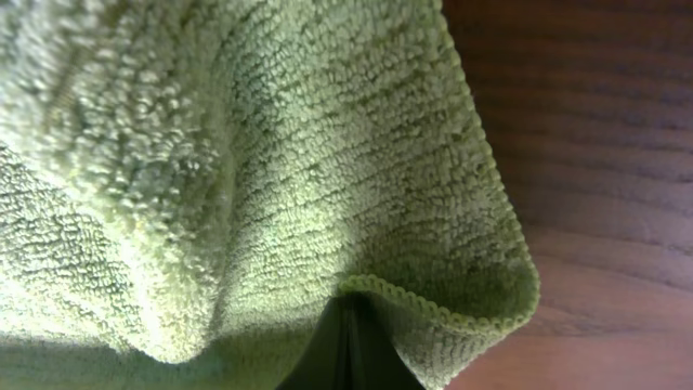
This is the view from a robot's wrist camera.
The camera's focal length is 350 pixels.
What's farther from the viewpoint: the spot at pixel (x=512, y=285) or the spot at pixel (x=66, y=283)? spot at pixel (x=66, y=283)
quick check: the spot at pixel (x=22, y=190) or the spot at pixel (x=527, y=91) closer to cam? spot at pixel (x=527, y=91)
In the actual world, the spot at pixel (x=543, y=297) is how far from the spot at pixel (x=290, y=303) (m)? Number only. 0.065
Give the depth of the spot at pixel (x=543, y=297) relative to the camera. Answer in m. Number only. 0.088
Along the viewing direction, how far away is the spot at pixel (x=540, y=326) (m)? Number only. 0.094
Is the camera more than 0.2 meters away from the spot at pixel (x=290, y=303)? Write 1 for yes and 0 for no. 0
Give the 3D distance separating the spot at pixel (x=527, y=91) and the spot at pixel (x=22, y=190). Answer in m. Number only. 0.114
Not the pixel distance, the real one: how far is the spot at pixel (x=512, y=285) from the spot at pixel (x=540, y=326) (m)? Number only. 0.030
